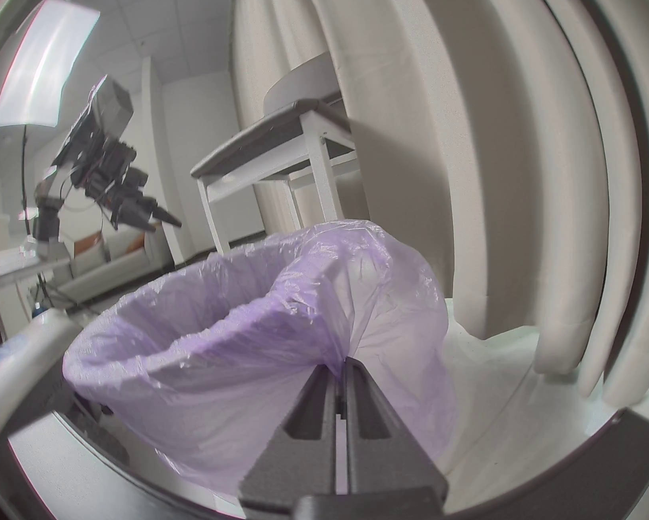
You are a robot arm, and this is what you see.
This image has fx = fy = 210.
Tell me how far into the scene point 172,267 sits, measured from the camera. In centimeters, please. 231.0cm
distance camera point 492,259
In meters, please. 0.214m
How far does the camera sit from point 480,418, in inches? 6.7in
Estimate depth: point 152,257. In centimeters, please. 202.2cm
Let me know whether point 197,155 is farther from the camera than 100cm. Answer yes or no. yes
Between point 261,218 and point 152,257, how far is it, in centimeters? 158.5cm
